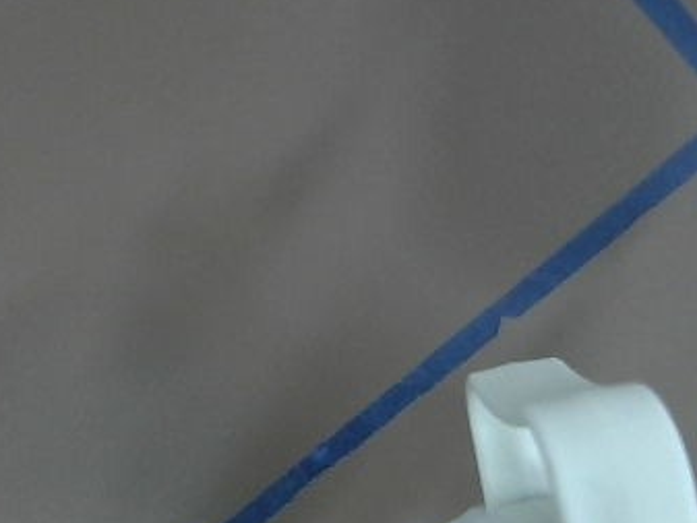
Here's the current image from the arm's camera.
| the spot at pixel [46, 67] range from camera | 31.6 cm |
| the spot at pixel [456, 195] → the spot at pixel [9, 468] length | 19.1 cm |
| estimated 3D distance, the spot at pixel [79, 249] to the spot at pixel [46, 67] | 6.1 cm |
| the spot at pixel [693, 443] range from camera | 33.2 cm |
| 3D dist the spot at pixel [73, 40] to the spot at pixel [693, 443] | 24.9 cm |
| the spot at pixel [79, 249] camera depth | 33.0 cm |
